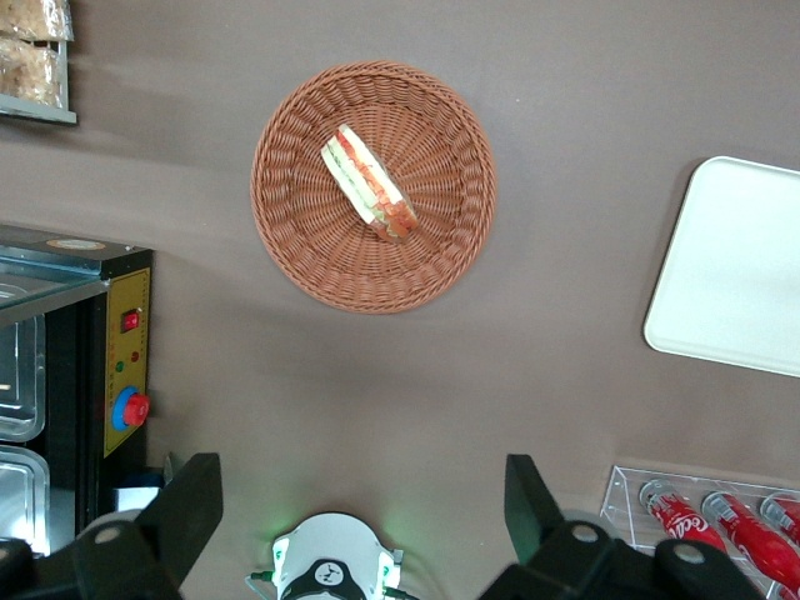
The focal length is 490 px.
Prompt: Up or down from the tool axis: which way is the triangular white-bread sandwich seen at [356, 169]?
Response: Up.

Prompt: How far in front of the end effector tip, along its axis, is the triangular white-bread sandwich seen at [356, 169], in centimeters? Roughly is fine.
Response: Approximately 41 cm.

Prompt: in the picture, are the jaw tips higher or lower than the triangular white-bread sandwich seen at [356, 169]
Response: Lower.

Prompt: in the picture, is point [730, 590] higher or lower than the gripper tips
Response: Lower.

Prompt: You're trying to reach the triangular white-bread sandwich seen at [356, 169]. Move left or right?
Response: Left.

